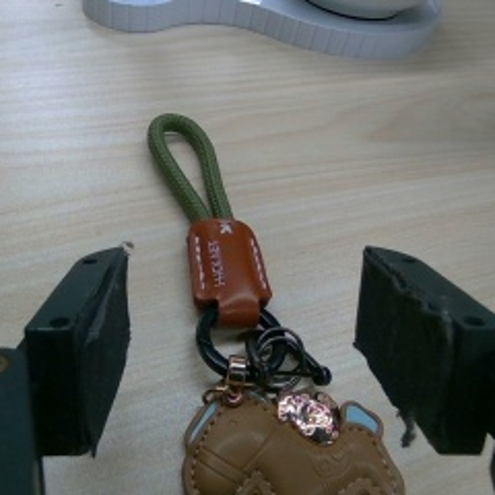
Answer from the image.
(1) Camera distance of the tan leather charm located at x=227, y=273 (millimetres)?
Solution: Around 140 millimetres
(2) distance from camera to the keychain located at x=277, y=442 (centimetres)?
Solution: Around 11.4 centimetres
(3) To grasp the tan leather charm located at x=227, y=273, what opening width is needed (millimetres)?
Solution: Around 23 millimetres
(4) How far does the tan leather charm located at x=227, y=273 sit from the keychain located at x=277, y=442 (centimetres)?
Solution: Around 5.1 centimetres
